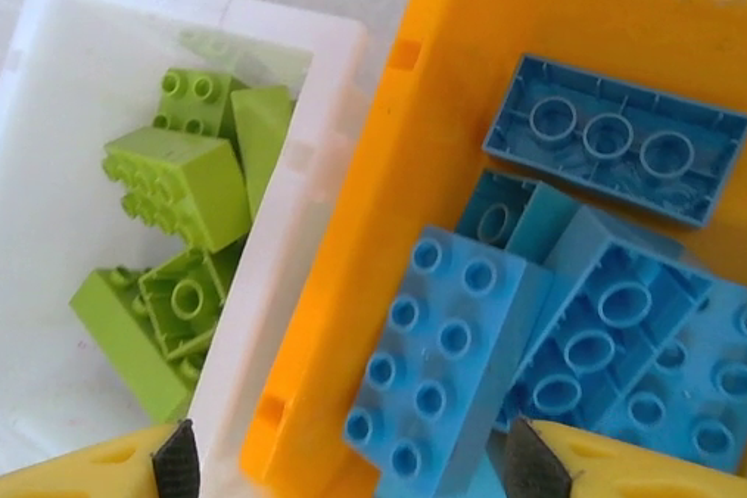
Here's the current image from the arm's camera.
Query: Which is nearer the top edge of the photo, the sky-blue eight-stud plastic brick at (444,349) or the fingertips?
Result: The sky-blue eight-stud plastic brick at (444,349) is nearer the top of the photo than the fingertips.
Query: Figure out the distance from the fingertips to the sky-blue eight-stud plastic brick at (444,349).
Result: Close to 2.1 inches.
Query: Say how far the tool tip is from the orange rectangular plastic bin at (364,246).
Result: Around 2.1 inches, I'd say.
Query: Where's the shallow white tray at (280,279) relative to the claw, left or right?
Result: From what I can see, left.
